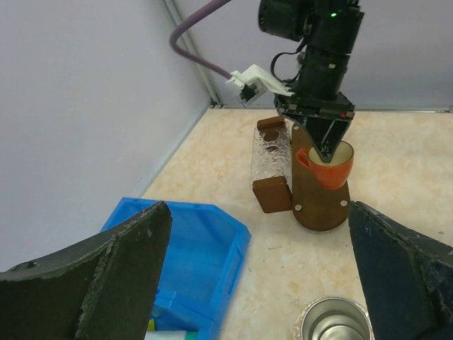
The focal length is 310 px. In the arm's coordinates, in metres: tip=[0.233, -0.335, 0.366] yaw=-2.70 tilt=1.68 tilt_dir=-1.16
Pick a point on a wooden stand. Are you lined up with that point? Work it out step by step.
Wooden stand: pixel (319, 205)
Going straight down, the gripper lands: below the image
Gap right in the image ≈ 0.000 m
Gap up in the image ≈ 0.249 m
Image right, in the arm's axes = (cos(yaw), sin(yaw)) = (cos(-2.70), sin(-2.70)) = (-0.904, -0.427)
Image up, in the arm's axes = (-sin(yaw), cos(yaw)) = (0.427, -0.904)
Move = gap right * image right + gap up * image up = 0.000 * (-0.904, -0.427) + 0.249 * (0.427, -0.904) = (0.106, -0.225) m
Goal = tip + move = (0.233, -0.335) + (0.106, -0.225) = (0.339, -0.560) m
Length of the move = sqrt(0.106^2 + (-0.225)^2) = 0.249 m
Lined up (within 0.02 m)? 0.249 >= 0.02, so no
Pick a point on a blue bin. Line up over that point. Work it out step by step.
Blue bin: pixel (209, 241)
Going straight down, the gripper lands: below the image
Gap right in the image ≈ -0.213 m
Gap up in the image ≈ 0.228 m
Image right, in the arm's axes = (cos(yaw), sin(yaw)) = (cos(-2.70), sin(-2.70)) = (-0.904, -0.427)
Image up, in the arm's axes = (-sin(yaw), cos(yaw)) = (0.427, -0.904)
Move = gap right * image right + gap up * image up = -0.213 * (-0.904, -0.427) + 0.228 * (0.427, -0.904) = (0.290, -0.115) m
Goal = tip + move = (0.233, -0.335) + (0.290, -0.115) = (0.523, -0.450) m
Length of the move = sqrt(0.290^2 + (-0.115)^2) = 0.312 m
Lined up to begin with (within 0.02 m)? 0.312 >= 0.02, so no
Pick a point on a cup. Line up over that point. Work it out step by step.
Cup: pixel (332, 173)
Going straight down, the gripper lands: below the image
Gap right in the image ≈ 0.035 m
Gap up in the image ≈ 0.215 m
Image right, in the arm's axes = (cos(yaw), sin(yaw)) = (cos(-2.70), sin(-2.70)) = (-0.904, -0.427)
Image up, in the arm's axes = (-sin(yaw), cos(yaw)) = (0.427, -0.904)
Move = gap right * image right + gap up * image up = 0.035 * (-0.904, -0.427) + 0.215 * (0.427, -0.904) = (0.060, -0.209) m
Goal = tip + move = (0.233, -0.335) + (0.060, -0.209) = (0.293, -0.544) m
Length of the move = sqrt(0.060^2 + (-0.209)^2) = 0.217 m
Lined up to begin with (within 0.02 m)? 0.217 >= 0.02, so no
